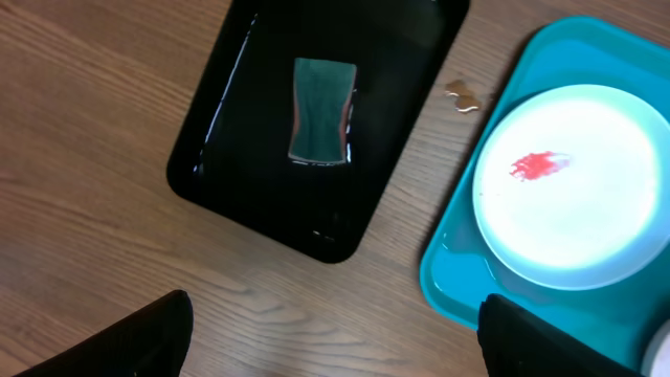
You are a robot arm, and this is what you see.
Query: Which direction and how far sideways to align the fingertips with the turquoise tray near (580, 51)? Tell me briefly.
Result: 22.7 centimeters right, roughly.
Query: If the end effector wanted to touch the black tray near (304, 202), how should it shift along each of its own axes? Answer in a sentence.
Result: Move the gripper 3.2 centimeters left, 9.0 centimeters down and 23.0 centimeters forward.
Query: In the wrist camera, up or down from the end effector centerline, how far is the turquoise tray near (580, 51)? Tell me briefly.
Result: 4.9 centimeters up in the wrist view.
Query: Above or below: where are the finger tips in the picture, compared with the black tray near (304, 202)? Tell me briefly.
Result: In the picture, the finger tips are below the black tray near (304, 202).
